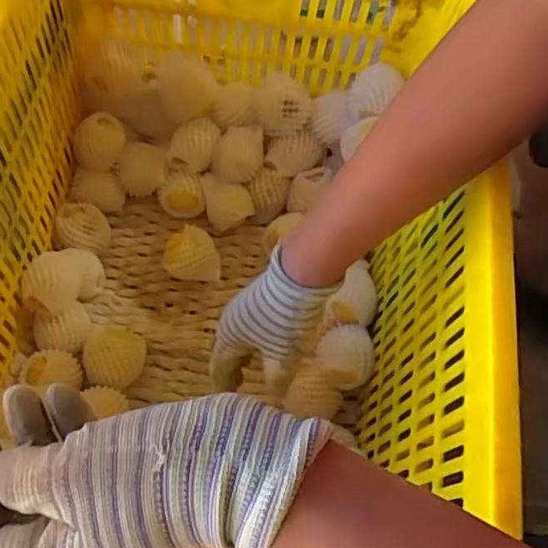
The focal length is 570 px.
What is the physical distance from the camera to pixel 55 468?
0.18 m

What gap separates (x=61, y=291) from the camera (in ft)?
1.97

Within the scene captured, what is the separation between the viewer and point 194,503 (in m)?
0.18

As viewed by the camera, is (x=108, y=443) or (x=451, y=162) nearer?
(x=108, y=443)

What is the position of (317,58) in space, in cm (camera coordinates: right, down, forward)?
(4.3, -24.0, 69.2)

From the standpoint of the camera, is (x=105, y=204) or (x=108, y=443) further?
(x=105, y=204)

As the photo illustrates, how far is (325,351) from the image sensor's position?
23.14 inches

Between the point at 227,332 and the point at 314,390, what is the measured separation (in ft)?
0.53

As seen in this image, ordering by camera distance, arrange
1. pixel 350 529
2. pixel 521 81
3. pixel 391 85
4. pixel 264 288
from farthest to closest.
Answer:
pixel 391 85
pixel 264 288
pixel 521 81
pixel 350 529

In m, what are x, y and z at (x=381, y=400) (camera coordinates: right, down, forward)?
(0.097, 0.119, 0.542)

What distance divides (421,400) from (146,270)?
374mm

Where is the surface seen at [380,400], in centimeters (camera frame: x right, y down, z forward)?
(9.6, 12.0, 54.6)

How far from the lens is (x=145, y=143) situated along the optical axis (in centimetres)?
71.4

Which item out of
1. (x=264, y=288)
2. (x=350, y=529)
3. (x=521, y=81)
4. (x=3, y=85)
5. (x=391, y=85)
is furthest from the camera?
(x=391, y=85)

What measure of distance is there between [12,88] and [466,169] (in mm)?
399

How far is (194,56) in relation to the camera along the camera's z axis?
2.249 feet

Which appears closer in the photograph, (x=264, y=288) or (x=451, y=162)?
(x=451, y=162)

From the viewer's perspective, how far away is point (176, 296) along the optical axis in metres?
0.68

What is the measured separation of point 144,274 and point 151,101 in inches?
8.32

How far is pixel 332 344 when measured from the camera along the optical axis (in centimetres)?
58.9

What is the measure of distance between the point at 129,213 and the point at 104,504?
0.58m

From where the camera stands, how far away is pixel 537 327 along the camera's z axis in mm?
663

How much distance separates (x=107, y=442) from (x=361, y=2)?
0.57 meters
